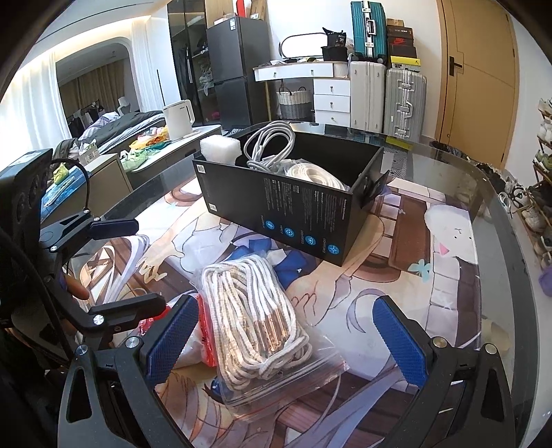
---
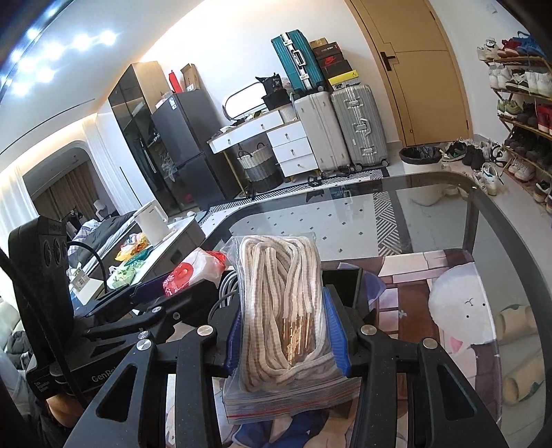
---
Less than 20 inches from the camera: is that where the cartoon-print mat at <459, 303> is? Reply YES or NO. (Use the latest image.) YES
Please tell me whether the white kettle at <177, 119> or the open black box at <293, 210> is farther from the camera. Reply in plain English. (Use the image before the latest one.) Ranking the white kettle at <177, 119> and the open black box at <293, 210> by depth, the farther comes out as the white kettle.
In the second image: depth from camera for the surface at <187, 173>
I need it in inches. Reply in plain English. Looking through the camera, the surface at <187, 173> is about 87.9 inches away.
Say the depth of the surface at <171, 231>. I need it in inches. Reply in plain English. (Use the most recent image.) In camera coordinates, the surface at <171, 231> has a depth of 43.0 inches.
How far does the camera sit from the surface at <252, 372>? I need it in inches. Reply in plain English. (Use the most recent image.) The photo places the surface at <252, 372> at a depth of 3.5 inches.
